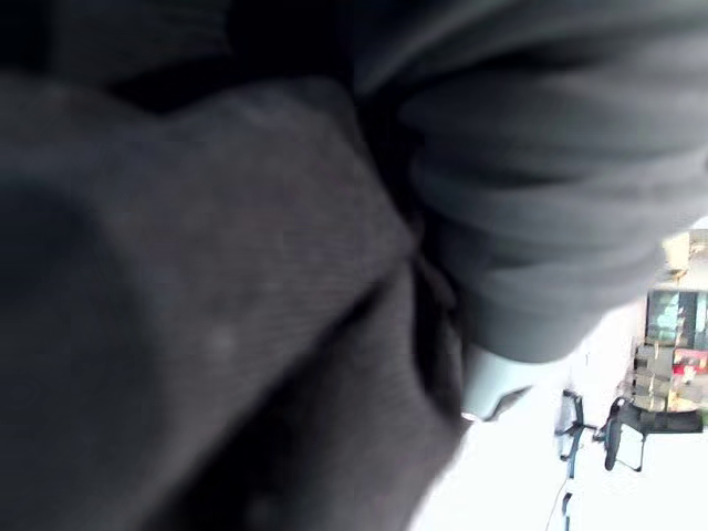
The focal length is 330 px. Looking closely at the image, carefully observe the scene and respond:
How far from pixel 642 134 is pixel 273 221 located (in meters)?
0.067

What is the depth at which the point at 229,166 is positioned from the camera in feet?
0.209

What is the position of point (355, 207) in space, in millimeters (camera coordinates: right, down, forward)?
(-1, -13, 64)

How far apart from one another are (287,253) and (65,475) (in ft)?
0.152

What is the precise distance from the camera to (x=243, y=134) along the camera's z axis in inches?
2.59

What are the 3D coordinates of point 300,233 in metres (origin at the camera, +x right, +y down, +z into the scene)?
(-0.013, -0.009, 0.070)

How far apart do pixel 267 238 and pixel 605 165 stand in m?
0.063

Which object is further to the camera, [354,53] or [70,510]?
[354,53]

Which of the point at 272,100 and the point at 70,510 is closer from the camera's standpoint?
the point at 70,510

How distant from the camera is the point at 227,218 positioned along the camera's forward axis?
63mm

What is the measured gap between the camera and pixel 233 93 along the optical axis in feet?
0.221

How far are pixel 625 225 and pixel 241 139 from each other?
77 millimetres

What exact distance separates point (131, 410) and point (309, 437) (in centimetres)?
3.1

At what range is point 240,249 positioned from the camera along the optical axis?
0.063 meters

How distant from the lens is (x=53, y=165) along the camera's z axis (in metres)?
0.054

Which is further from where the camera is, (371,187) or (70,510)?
(371,187)

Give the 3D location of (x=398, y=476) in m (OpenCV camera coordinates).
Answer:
(0.007, 0.039, 0.065)

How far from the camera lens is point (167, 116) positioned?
64mm

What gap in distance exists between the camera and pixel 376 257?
2.56 inches

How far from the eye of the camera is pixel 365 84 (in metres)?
0.069
